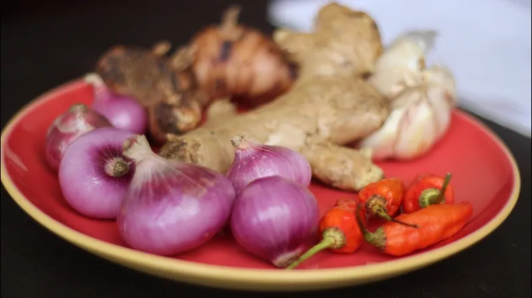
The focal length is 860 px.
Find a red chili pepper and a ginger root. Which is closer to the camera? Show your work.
Red chili pepper: pixel (425, 232), depth: about 29.1 cm
Ginger root: pixel (309, 108), depth: about 34.8 cm
Depths: 29.1 < 34.8
Closer: red chili pepper
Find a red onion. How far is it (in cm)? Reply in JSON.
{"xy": [171, 203], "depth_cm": 27.6}
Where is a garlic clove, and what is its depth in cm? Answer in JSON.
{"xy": [402, 63], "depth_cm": 36.7}
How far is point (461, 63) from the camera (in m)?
0.478
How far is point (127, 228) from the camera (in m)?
0.279
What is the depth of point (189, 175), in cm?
28.2
